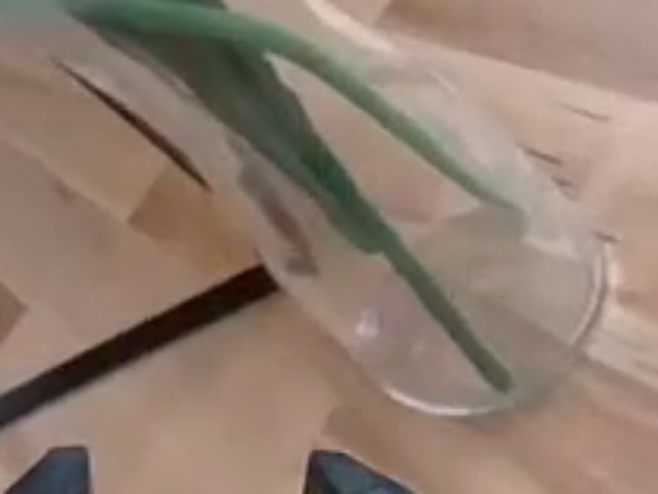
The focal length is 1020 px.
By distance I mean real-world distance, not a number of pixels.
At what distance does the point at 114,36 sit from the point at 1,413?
0.21 meters

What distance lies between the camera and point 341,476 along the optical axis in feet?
0.32

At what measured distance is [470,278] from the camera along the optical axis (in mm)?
219

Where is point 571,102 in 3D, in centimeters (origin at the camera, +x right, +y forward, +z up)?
(5.6, 26.7, 3.5)

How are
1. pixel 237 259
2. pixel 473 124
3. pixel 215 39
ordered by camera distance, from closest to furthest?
pixel 215 39 → pixel 473 124 → pixel 237 259

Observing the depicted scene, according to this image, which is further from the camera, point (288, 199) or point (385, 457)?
point (385, 457)

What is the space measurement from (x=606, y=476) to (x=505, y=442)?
0.02 metres

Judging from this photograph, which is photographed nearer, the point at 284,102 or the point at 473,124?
the point at 284,102

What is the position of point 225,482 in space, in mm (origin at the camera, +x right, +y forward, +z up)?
(-27, 264, -62)

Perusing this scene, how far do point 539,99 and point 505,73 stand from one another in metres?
0.01

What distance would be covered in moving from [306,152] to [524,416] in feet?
0.27

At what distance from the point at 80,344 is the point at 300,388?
0.09m

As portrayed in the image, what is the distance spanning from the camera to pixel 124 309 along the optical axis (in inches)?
12.58

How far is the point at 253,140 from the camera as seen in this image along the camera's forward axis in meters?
0.18

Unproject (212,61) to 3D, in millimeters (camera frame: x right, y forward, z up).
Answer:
(-19, 164, 29)

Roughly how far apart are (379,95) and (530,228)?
0.06 m

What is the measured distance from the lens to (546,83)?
0.28m

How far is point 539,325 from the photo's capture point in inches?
8.97

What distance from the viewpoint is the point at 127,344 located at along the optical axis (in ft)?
1.02

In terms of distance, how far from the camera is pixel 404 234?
20.7 cm

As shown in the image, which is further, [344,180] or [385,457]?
[385,457]

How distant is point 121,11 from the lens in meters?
0.15

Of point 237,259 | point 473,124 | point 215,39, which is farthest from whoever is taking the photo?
point 237,259
